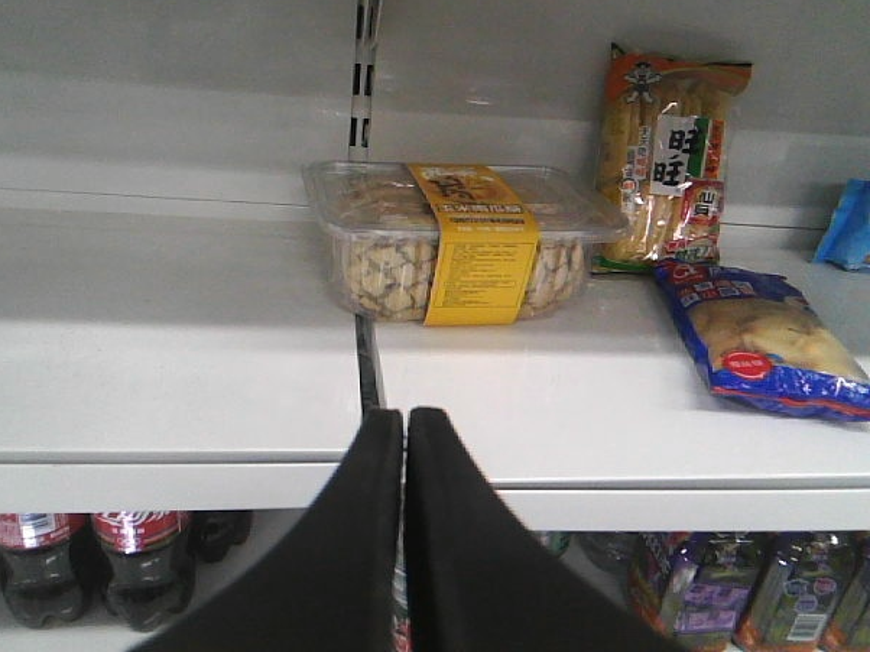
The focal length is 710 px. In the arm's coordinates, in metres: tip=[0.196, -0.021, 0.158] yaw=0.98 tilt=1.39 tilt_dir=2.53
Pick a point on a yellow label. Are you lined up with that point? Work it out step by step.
Yellow label: pixel (489, 233)
Where the gripper would land, going straight down: below the image
Gap right in the image ~ 0.075 m
Gap up in the image ~ 0.367 m
Image right, in the arm's axes = (cos(yaw), sin(yaw)) = (cos(0.98), sin(0.98)) = (0.557, 0.830)
Image up, in the arm's axes = (-sin(yaw), cos(yaw)) = (-0.830, 0.557)
Move = gap right * image right + gap up * image up = 0.075 * (0.557, 0.830) + 0.367 * (-0.830, 0.557) = (-0.263, 0.267) m
Target = tip + move = (0.196, -0.021) + (-0.263, 0.267) = (-0.067, 0.246) m
Distance to move = sqrt((-0.263)**2 + 0.267**2) = 0.375 m
Lined up (within 0.02 m)? 0.375 >= 0.02, so no
